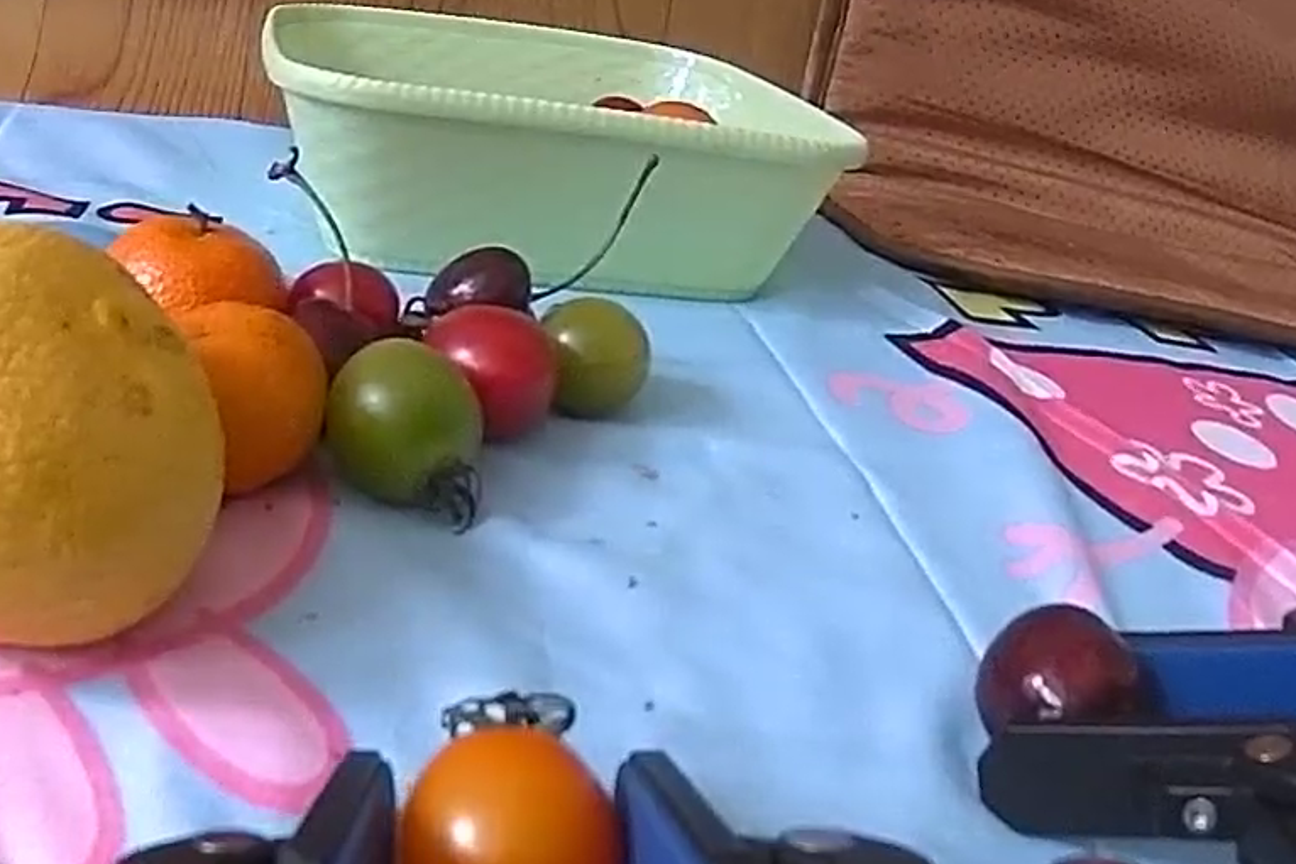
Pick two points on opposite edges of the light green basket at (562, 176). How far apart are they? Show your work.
True span: about 15.3 cm
Edge pixels: (289, 130), (835, 186)
Apparent span = sqrt((835 - 289)^2 + (186 - 130)^2) = 549 px
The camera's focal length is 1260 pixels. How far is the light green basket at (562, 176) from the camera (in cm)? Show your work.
Distance from the camera = focal length * true span / apparent span = 1260 * 15.3 / 549 = 35.1 cm
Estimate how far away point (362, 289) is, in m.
0.272
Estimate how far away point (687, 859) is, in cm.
11.5
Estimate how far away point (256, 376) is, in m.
0.219
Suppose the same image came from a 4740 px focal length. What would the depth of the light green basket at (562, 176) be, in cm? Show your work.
Distance from the camera = focal length * true span / apparent span = 4740 * 15.3 / 549 = 132.1 cm
